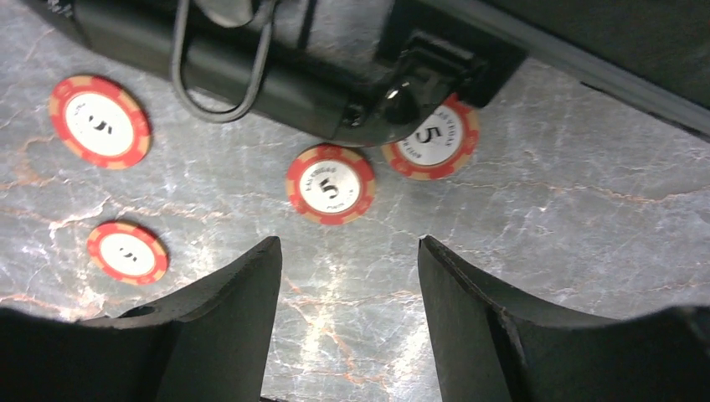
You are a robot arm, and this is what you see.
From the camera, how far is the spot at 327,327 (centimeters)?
21.1

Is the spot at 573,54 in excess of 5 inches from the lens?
No

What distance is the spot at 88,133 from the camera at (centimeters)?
15.1

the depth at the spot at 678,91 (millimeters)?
89

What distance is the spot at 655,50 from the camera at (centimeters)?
8.4

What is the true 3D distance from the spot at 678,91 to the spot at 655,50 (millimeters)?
14

